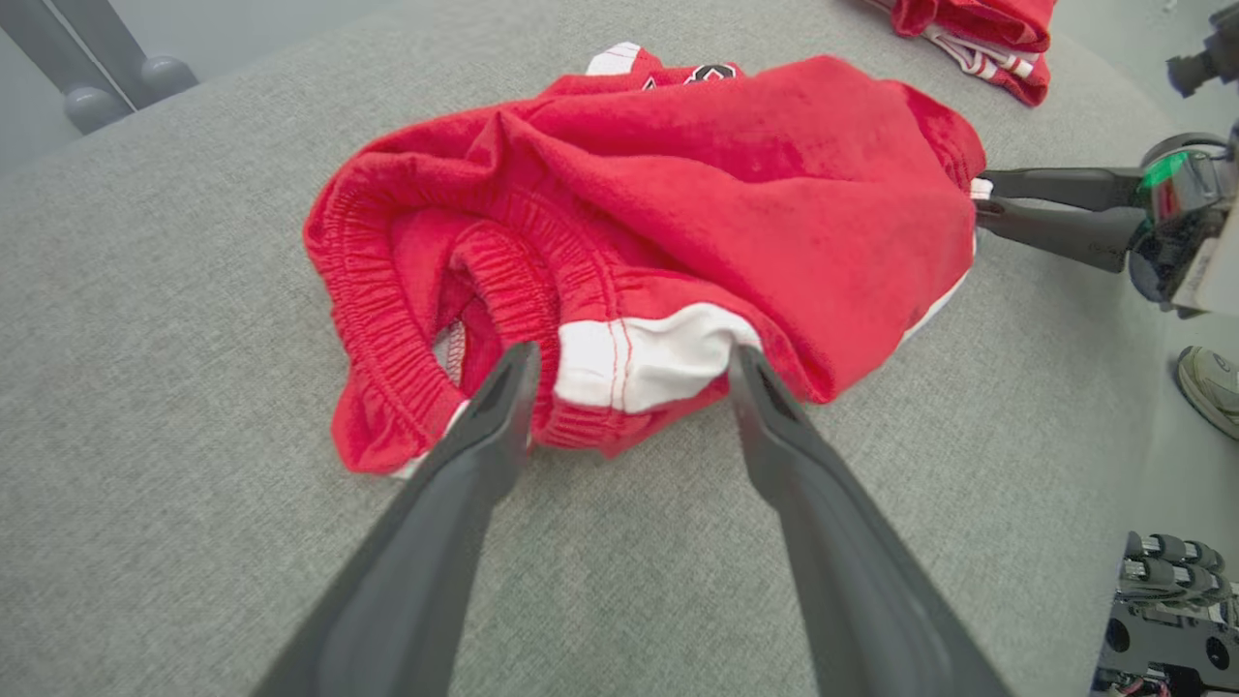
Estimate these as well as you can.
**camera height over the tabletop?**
15.7 cm

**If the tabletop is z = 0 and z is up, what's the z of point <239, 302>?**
0.0 cm

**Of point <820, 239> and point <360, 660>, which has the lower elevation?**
point <820, 239>

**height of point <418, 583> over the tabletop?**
8.7 cm

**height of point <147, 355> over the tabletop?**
0.0 cm

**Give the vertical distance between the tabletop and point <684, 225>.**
6.4 cm

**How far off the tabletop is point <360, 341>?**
2.7 cm

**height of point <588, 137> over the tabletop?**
5.7 cm

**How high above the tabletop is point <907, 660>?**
10.1 cm

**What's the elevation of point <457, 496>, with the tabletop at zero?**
8.1 cm

